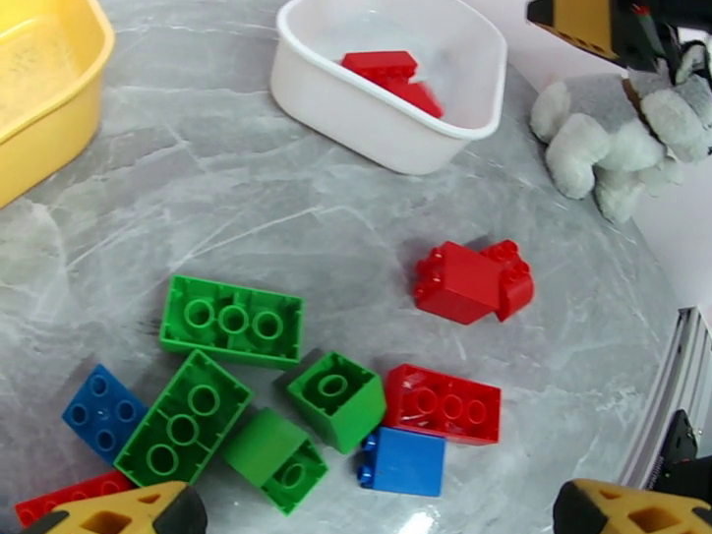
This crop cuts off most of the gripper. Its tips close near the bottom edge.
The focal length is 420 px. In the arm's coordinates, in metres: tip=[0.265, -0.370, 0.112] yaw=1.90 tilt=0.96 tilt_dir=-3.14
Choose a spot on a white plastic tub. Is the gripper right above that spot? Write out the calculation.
White plastic tub: pixel (457, 48)
Going straight down, the gripper lands at: (299, 492)
Offset right in the picture ≈ 0.123 m
Offset up in the picture ≈ 0.399 m
Picture right, in the arm's axes = (cos(yaw), sin(yaw)) = (cos(1.90), sin(1.90)) = (-0.323, 0.946)
Picture up, in the arm's axes = (-sin(yaw), cos(yaw)) = (-0.946, -0.323)
Move = offset right · picture right + offset up · picture up = 0.123 · (-0.323, 0.946) + 0.399 · (-0.946, -0.323) = (-0.417, -0.013) m
New position = tip + move = (0.265, -0.370) + (-0.417, -0.013) = (-0.152, -0.383) m
Length of the move = √((-0.417)² + (-0.013)²) = 0.417 m
Lined up (within 0.02 m)? 0.417 ≥ 0.02, so no
